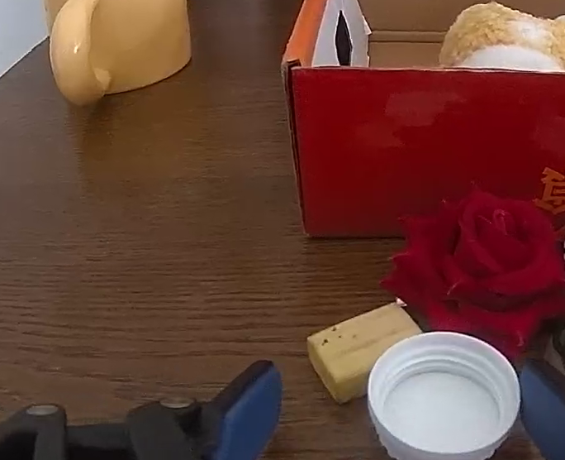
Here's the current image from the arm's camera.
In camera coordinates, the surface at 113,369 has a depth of 0.20 m.
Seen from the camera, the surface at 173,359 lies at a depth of 0.20 m.
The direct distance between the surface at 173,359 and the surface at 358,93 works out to 0.10 m.
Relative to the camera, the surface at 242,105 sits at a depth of 0.34 m.
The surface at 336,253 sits 0.23 m from the camera.
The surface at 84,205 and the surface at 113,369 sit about 0.11 m from each other.
